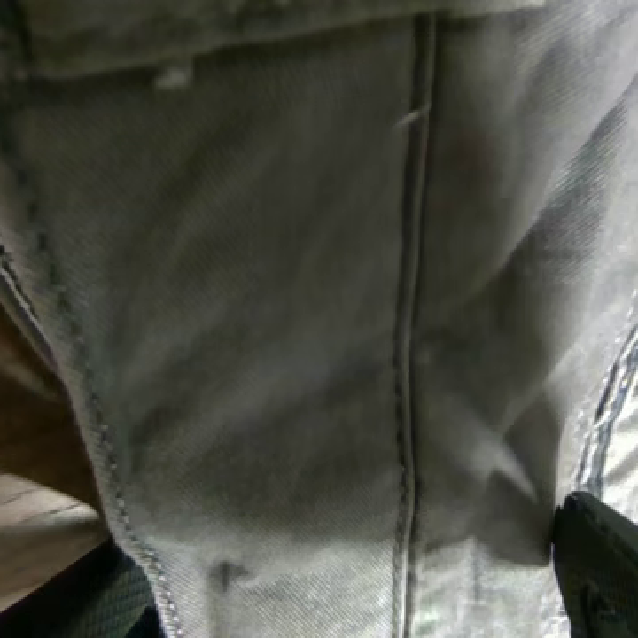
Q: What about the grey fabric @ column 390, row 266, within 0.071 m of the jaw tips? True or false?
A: True
